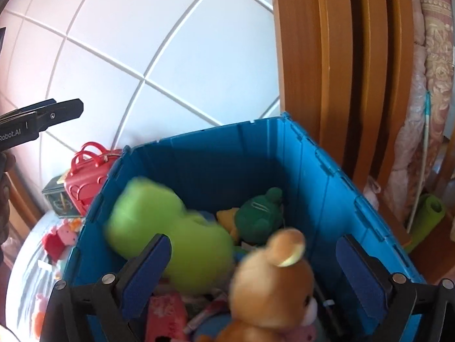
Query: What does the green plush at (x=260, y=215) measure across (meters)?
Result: 0.093m
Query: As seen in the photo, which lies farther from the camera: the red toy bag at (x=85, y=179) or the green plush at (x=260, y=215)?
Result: The red toy bag
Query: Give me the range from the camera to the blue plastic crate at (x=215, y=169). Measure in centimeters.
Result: 49.4cm
